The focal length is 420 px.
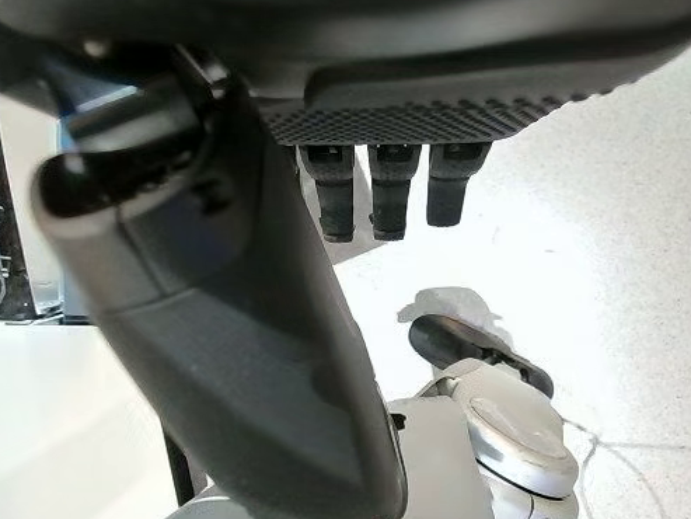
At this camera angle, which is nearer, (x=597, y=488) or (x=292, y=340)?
(x=292, y=340)

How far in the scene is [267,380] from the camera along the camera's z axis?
6.5 centimetres

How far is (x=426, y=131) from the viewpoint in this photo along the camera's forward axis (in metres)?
0.089

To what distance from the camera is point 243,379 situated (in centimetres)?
6.4

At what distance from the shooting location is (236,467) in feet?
0.238

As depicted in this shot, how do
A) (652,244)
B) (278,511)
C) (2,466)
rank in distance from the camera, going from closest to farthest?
1. (278,511)
2. (2,466)
3. (652,244)

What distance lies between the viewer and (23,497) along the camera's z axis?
432 millimetres

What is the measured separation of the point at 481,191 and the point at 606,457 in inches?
16.78

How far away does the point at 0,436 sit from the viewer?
0.443 m

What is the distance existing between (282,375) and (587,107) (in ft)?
2.421

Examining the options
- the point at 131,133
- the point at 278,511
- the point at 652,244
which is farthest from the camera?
the point at 652,244

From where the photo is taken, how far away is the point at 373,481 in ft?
0.274

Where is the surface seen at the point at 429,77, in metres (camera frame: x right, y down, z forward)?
(0.012, -0.025, 0.062)

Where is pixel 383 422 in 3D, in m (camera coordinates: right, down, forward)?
(0.008, 0.035, 0.086)

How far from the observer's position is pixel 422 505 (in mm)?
136

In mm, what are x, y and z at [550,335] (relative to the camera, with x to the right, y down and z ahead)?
(296, 112, 601)

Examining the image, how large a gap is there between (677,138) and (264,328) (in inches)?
29.66

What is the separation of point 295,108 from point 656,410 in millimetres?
687

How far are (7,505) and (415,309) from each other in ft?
1.834

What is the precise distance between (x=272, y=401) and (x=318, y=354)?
11 millimetres

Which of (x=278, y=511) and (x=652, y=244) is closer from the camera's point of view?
(x=278, y=511)

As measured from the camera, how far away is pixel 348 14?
0.051 m

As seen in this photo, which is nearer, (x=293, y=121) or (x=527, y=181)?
(x=293, y=121)
